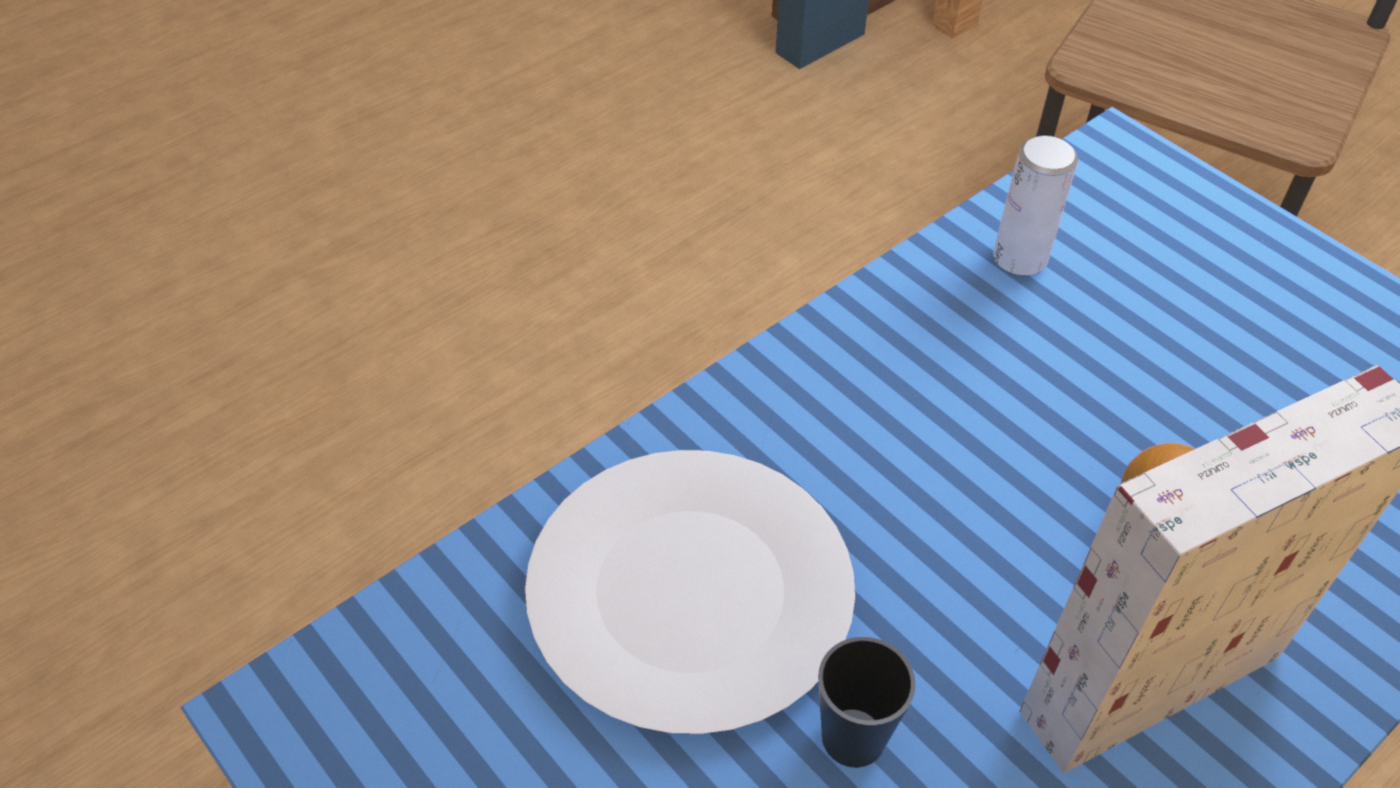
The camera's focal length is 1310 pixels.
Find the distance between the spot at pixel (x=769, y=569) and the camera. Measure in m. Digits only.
1.045
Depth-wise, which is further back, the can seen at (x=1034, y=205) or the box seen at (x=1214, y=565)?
can
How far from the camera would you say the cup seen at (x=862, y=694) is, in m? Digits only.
0.953
